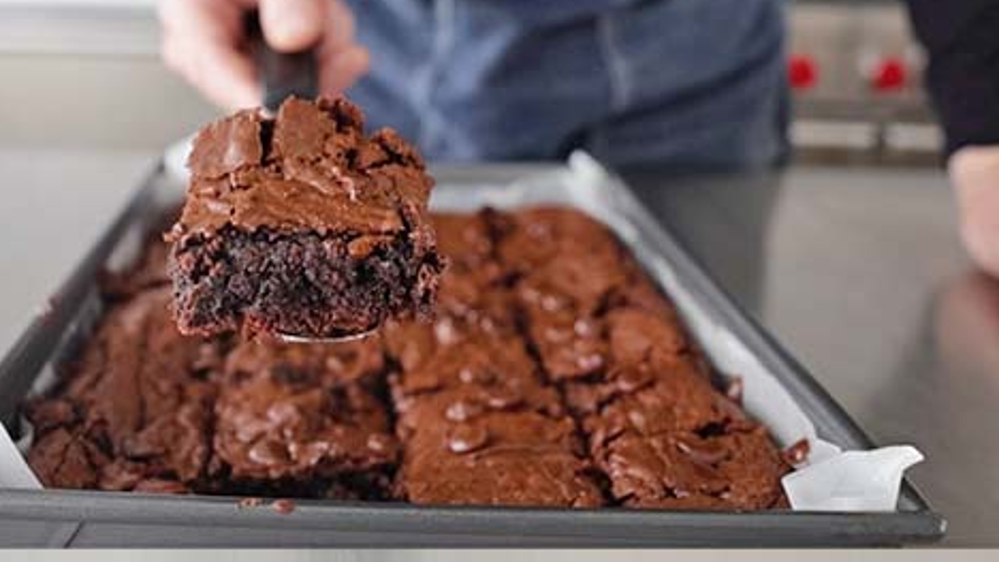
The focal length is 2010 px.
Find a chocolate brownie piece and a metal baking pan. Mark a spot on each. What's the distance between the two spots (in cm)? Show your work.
Chocolate brownie piece: at (302, 225), depth ~ 44.9 cm
Metal baking pan: at (366, 522), depth ~ 42.3 cm
Offset across the image ~ 6.3 cm
Depth offset = 44.9 - 42.3 = 2.6 cm
Straight-line distance = sqrt(offset across the image**2 + depth offset**2) = sqrt(6.3**2 + 2.6**2) = 6.8 cm
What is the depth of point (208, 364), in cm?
54.2
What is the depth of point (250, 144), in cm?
47.5
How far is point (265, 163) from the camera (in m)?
0.470
